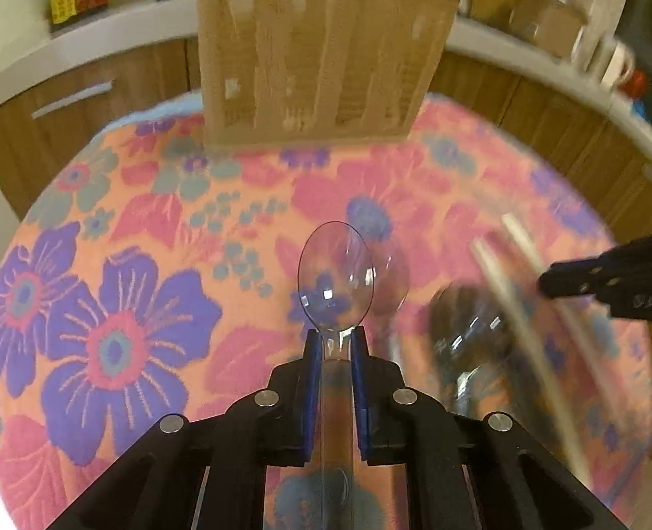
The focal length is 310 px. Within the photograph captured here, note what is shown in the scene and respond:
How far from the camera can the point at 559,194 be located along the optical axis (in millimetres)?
273

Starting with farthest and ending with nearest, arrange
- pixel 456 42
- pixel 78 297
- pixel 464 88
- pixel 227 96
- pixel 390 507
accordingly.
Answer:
pixel 464 88 > pixel 456 42 > pixel 227 96 > pixel 78 297 > pixel 390 507

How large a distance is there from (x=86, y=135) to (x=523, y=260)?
551 mm

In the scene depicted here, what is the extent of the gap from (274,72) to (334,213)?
0.350 feet

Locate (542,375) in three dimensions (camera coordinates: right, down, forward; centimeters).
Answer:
(13.5, 7.0, 14.9)

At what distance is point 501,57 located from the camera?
387 mm

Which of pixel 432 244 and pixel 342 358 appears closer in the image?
pixel 342 358

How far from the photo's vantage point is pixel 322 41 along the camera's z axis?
164 millimetres

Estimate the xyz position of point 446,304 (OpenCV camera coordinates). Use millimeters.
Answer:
(65, 21, 157)

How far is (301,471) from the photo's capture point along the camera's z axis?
0.370 ft

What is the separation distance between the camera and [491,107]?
1.655 feet

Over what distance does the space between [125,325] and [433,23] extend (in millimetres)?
280

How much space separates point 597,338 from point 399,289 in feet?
0.592

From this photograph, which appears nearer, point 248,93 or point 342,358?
point 342,358

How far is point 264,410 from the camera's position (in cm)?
7.1

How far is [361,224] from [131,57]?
365 millimetres

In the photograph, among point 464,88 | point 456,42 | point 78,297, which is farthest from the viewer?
point 464,88

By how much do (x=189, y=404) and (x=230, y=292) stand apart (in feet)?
0.204

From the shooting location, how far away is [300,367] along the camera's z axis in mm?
93

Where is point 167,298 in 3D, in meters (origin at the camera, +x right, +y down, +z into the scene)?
(-0.085, 0.018, 0.149)

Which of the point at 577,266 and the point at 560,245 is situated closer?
the point at 577,266

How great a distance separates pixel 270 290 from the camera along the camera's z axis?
161 mm

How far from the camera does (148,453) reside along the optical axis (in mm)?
51
